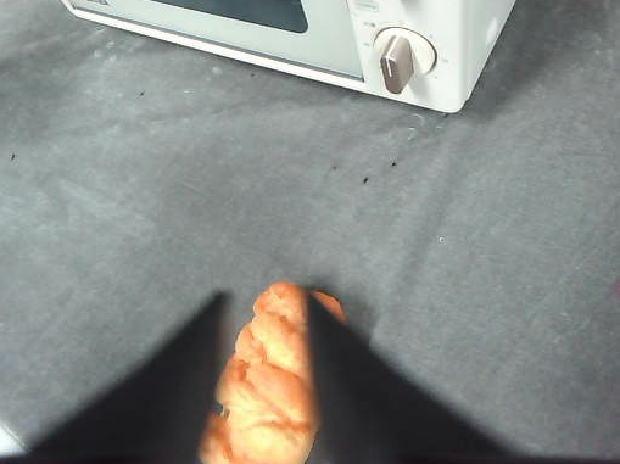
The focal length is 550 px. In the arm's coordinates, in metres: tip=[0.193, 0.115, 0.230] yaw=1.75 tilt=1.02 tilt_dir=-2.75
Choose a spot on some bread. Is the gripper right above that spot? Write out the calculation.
Bread: pixel (264, 384)
Going straight down, the gripper lands at: (390, 452)
Gap right in the image ≈ -0.056 m
Gap up in the image ≈ 0.028 m
Image right, in the arm's axes = (cos(yaw), sin(yaw)) = (cos(1.75), sin(1.75)) = (-0.178, 0.984)
Image up, in the arm's axes = (-sin(yaw), cos(yaw)) = (-0.984, -0.178)
Move = gap right × image right + gap up × image up = -0.056 × (-0.178, 0.984) + 0.028 × (-0.984, -0.178) = (-0.018, -0.060) m
New position = tip + move = (0.193, 0.115) + (-0.018, -0.060) = (0.175, 0.055) m
Distance to move = √((-0.018)² + (-0.060)²) = 0.063 m
Lined up (within 0.02 m)? 0.063 ≥ 0.02, so no
